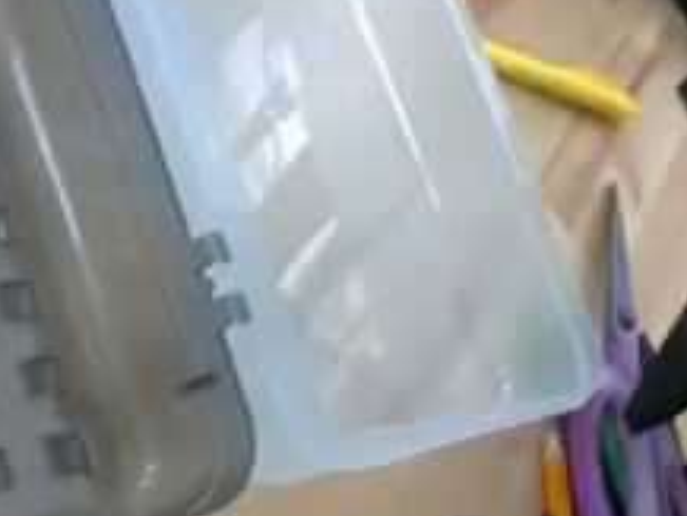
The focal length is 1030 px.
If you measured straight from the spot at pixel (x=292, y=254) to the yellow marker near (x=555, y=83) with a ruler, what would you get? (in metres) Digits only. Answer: 0.200
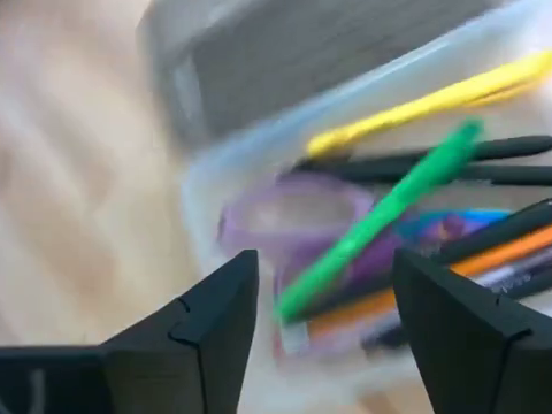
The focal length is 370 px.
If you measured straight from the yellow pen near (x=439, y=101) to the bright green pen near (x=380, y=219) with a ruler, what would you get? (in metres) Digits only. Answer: 0.070
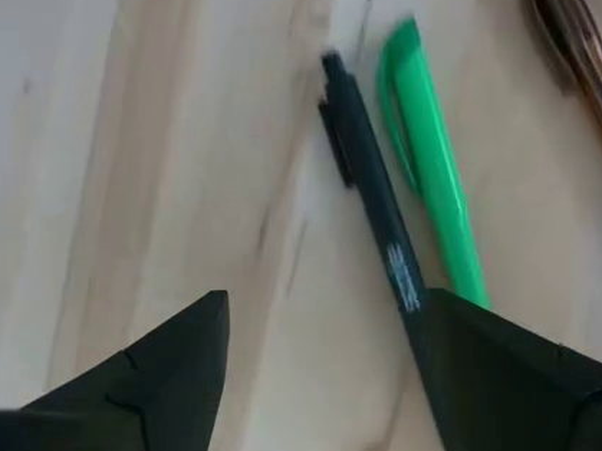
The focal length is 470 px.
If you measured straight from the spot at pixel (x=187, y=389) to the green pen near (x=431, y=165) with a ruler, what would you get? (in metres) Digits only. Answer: 0.104
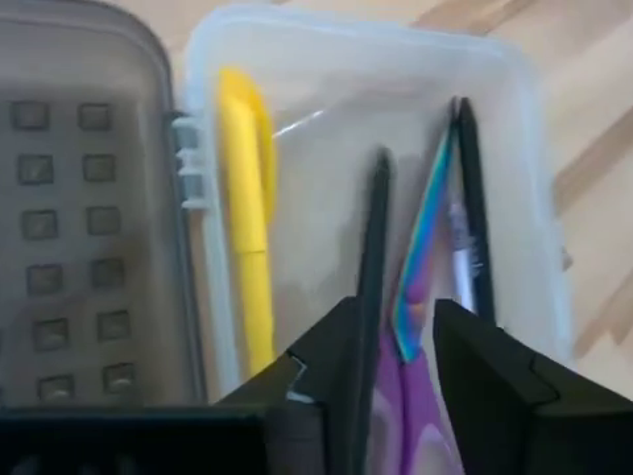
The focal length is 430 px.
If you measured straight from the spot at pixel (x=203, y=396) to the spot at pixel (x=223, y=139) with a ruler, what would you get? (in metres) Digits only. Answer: 0.085
